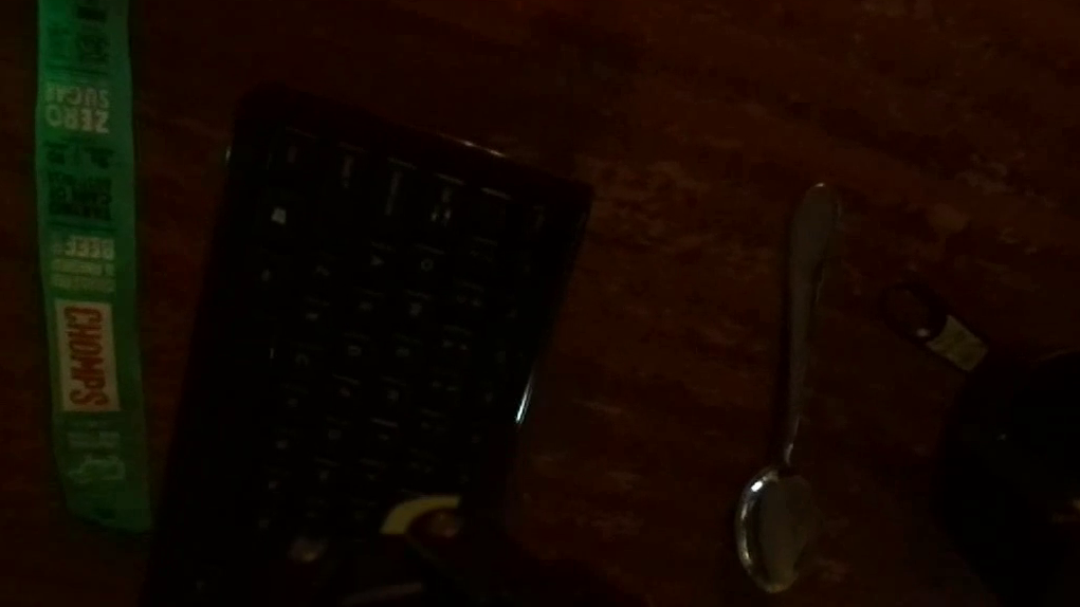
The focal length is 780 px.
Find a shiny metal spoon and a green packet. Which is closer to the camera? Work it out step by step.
Shiny metal spoon: at (778, 511), depth ~ 39.3 cm
Green packet: at (87, 154), depth ~ 29.0 cm
Comparison: 29.0 < 39.3
Answer: green packet
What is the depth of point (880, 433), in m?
0.39
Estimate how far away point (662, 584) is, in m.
0.40
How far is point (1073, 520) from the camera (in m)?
0.12
